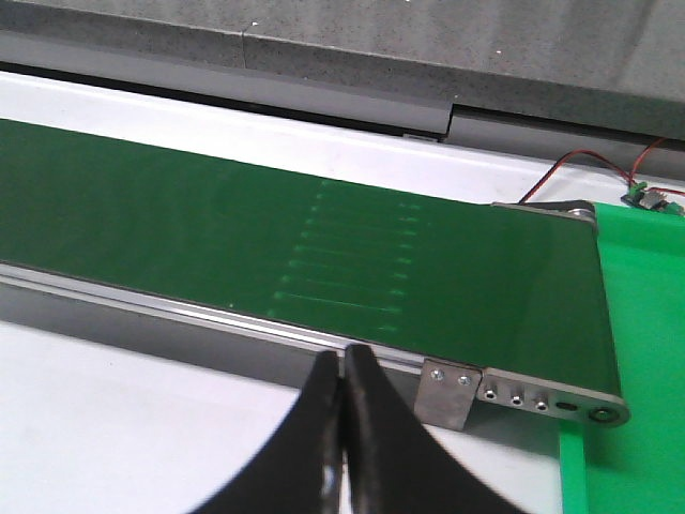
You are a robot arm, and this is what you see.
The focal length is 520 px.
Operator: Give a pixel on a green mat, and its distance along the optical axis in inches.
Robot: (642, 322), 13 inches
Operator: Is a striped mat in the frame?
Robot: nope
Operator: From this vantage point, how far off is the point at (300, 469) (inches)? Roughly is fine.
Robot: roughly 3 inches
